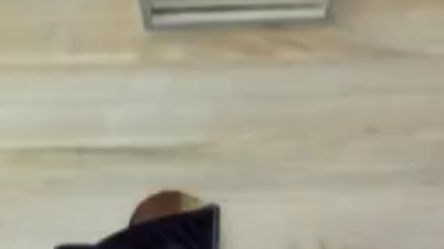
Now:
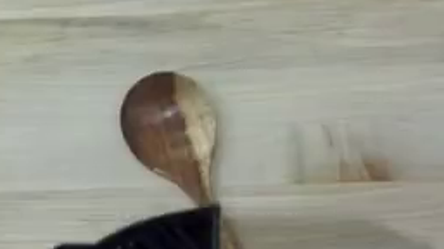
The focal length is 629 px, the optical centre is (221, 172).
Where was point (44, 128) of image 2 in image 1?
[55, 243]
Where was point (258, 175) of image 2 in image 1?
out of view
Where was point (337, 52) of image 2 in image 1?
[328, 176]
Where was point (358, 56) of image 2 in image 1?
[347, 179]
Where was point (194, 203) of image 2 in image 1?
out of view
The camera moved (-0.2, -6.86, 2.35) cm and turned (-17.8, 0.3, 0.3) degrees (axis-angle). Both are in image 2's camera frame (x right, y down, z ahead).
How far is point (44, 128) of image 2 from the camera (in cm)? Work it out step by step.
Match in image 1: (55, 243)
Lens distortion: small
With the camera's turn undone = (55, 243) rotated by (17.8, -0.3, -0.3) degrees = (49, 46)
Disparity in y = 46 - 128 = -82 px
Pixels from centre = 46 - 172 = -126 px
Depth = (focal length × move down - pixels from centre × move ahead) / disparity = (629 × (-6.86) - (-126) × 2.35) / (-82) = (-4314.94 - (-296.1)) / (-82) = -4018.84 / (-82) = 49.0 cm
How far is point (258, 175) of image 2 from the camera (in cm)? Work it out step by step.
Match in image 1: out of view, so can't triangulate
Depth ≈ 47.7 cm
